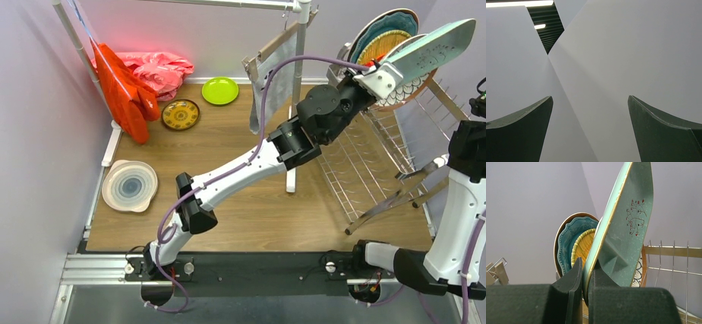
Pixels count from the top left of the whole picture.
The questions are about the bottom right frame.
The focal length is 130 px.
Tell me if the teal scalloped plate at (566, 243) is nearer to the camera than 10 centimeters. no
